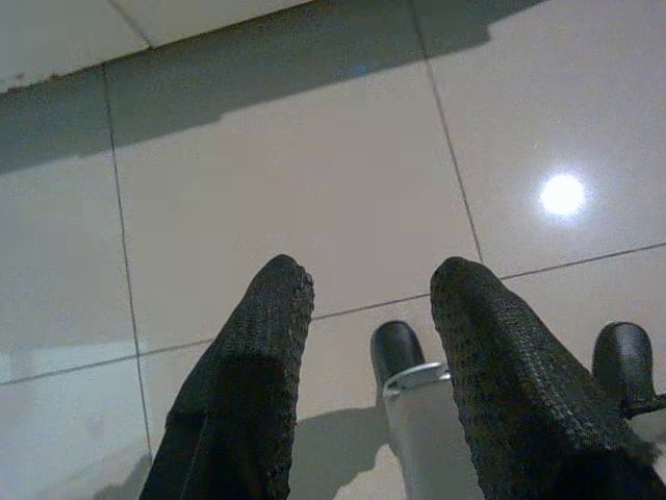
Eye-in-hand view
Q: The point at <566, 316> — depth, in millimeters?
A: 613 mm
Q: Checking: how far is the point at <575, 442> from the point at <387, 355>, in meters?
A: 0.566 m
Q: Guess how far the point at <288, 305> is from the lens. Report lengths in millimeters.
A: 78 mm
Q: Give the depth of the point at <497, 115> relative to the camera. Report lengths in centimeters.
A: 66.5 cm
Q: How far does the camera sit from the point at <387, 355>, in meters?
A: 0.605 m
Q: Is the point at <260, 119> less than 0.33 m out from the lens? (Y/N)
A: N
